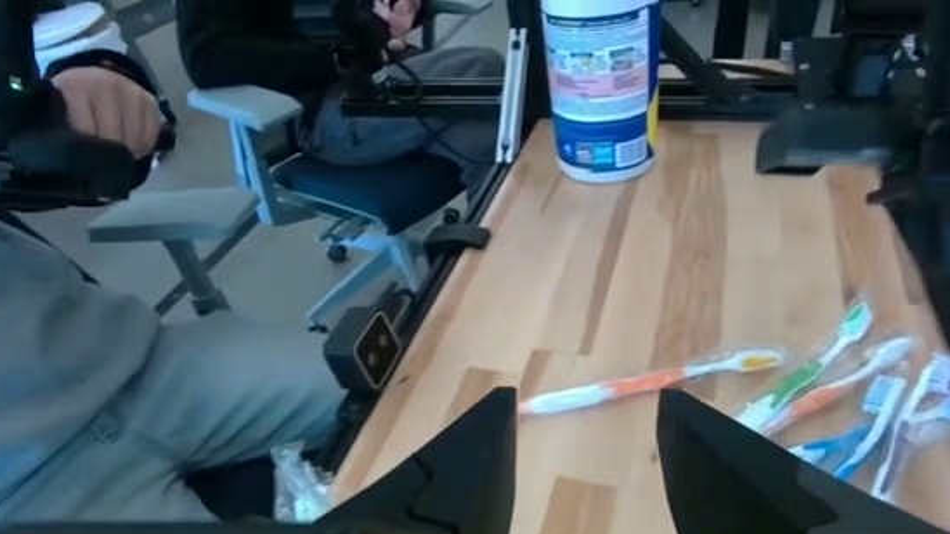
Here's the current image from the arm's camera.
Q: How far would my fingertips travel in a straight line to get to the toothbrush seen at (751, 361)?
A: My estimate: 31.6 centimeters.
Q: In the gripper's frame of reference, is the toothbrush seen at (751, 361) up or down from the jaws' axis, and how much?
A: Move the gripper 11.3 centimeters down.
